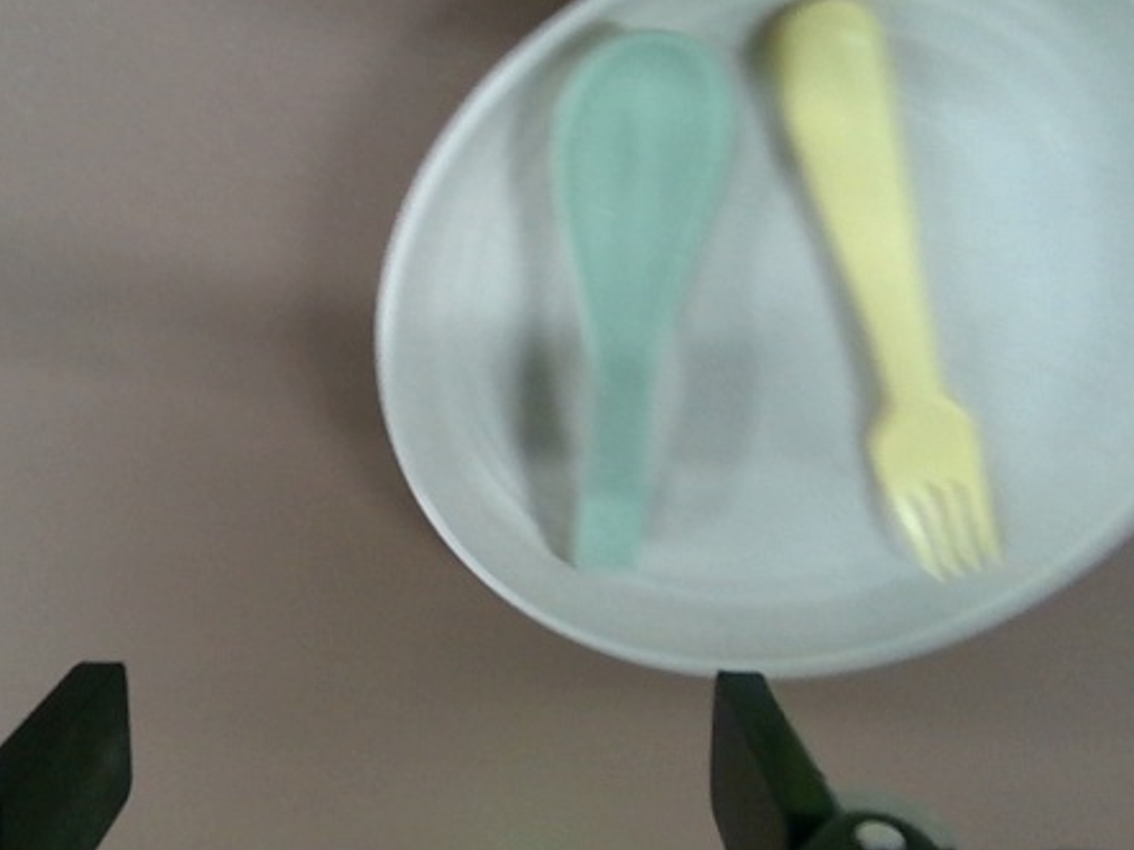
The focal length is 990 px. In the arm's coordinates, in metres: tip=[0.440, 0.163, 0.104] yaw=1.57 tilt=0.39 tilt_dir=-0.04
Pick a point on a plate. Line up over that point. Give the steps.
Plate: at (1086, 144)
Where the gripper would land: (449, 413)
Gap right in the picture ≈ 0.147 m
Gap up in the picture ≈ 0.067 m
Picture right, in the arm's axes = (cos(yaw), sin(yaw)) = (cos(1.57), sin(1.57)) = (0.001, 1.000)
Picture up, in the arm's axes = (-sin(yaw), cos(yaw)) = (-1.000, 0.001)
Move = gap right · picture right + gap up · picture up = 0.147 · (0.001, 1.000) + 0.067 · (-1.000, 0.001) = (-0.067, 0.147) m
Goal = tip + move = (0.440, 0.163) + (-0.067, 0.147) = (0.373, 0.310) m
Length of the move = √((-0.067)² + 0.147²) = 0.162 m
Already lined up (within 0.02 m)? 0.162 ≥ 0.02, so no
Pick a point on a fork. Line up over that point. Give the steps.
Fork: at (826, 42)
Where the gripper would land: (449, 413)
Gap right in the picture ≈ 0.083 m
Gap up in the picture ≈ 0.091 m
Picture right, in the arm's axes = (cos(yaw), sin(yaw)) = (cos(1.57), sin(1.57)) = (0.001, 1.000)
Picture up, in the arm's axes = (-sin(yaw), cos(yaw)) = (-1.000, 0.001)
Move = gap right · picture right + gap up · picture up = 0.083 · (0.001, 1.000) + 0.091 · (-1.000, 0.001) = (-0.091, 0.083) m
Goal = tip + move = (0.440, 0.163) + (-0.091, 0.083) = (0.349, 0.246) m
Length of the move = √((-0.091)² + 0.083²) = 0.123 m
Already lined up (within 0.02 m)? 0.123 ≥ 0.02, so no
